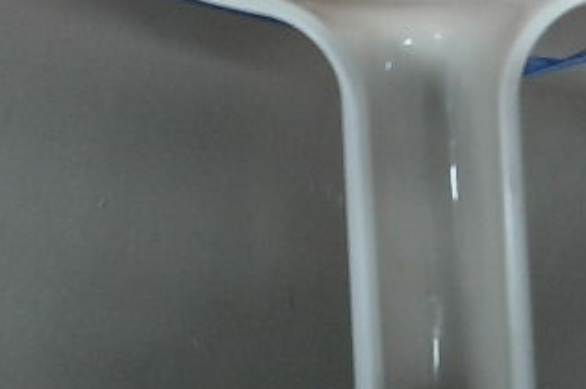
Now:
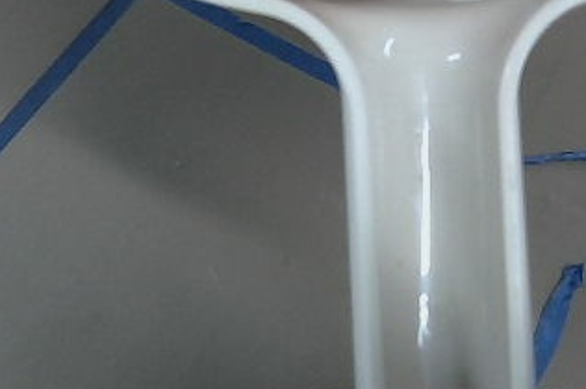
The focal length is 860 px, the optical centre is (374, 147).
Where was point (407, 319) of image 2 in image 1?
moved
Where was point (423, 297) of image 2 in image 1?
moved
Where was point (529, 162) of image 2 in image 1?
[580, 62]
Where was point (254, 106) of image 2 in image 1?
[178, 85]
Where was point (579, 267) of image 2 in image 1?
out of view
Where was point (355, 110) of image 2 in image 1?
moved
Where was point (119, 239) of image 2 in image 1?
[57, 335]
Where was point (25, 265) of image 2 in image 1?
out of view
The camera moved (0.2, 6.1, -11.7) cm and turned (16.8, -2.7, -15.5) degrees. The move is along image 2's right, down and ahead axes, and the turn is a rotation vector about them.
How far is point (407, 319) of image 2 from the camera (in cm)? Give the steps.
In image 1: it moved, so can't triangulate
Depth by eye ≈ 13.9 cm
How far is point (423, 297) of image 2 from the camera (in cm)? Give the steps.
In image 1: it moved, so can't triangulate
Depth by eye ≈ 14.1 cm
